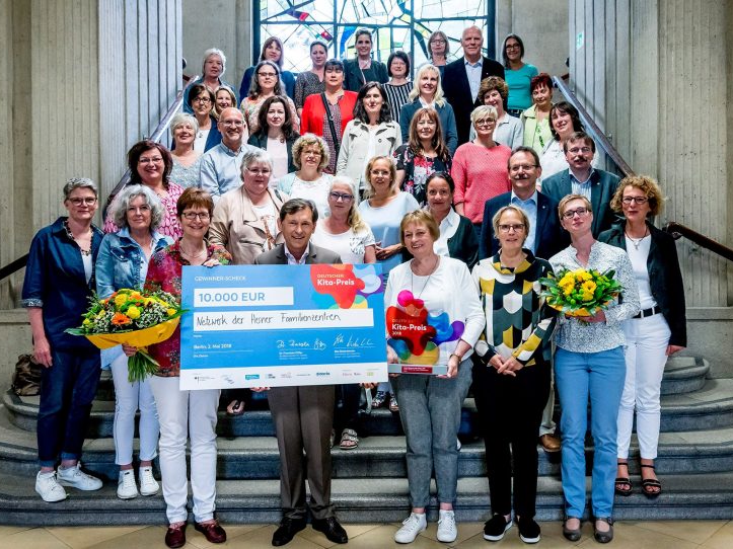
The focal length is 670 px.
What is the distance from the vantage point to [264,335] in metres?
3.53

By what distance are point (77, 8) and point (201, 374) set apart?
405 cm

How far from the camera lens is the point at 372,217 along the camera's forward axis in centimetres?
437

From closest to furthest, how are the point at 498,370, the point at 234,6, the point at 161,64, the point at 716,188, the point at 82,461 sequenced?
1. the point at 498,370
2. the point at 82,461
3. the point at 716,188
4. the point at 161,64
5. the point at 234,6

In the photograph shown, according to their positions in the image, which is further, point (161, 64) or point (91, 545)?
point (161, 64)

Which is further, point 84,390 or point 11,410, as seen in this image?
point 11,410

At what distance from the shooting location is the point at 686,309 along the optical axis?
19.3 feet

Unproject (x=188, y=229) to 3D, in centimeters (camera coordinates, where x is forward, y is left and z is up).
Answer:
(354, 94, 24)

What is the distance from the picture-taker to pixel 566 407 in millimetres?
3666

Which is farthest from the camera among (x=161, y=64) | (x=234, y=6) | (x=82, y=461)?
(x=234, y=6)

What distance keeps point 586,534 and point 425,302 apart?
5.29ft

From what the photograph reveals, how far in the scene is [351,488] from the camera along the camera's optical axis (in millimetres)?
4012

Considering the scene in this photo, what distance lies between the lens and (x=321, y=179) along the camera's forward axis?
4580 mm

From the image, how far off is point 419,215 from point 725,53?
4.14 meters

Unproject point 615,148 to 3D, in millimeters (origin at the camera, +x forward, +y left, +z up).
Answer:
(6943, -2587, 1309)

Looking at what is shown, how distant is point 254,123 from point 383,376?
2.80 m

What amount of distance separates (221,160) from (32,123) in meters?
2.01

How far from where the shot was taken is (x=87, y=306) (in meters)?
3.98

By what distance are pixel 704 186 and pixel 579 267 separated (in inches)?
119

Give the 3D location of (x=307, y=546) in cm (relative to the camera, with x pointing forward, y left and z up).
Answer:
(358, 31, -145)

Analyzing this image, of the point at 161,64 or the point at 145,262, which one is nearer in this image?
the point at 145,262

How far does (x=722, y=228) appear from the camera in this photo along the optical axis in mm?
5912

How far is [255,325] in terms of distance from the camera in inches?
139
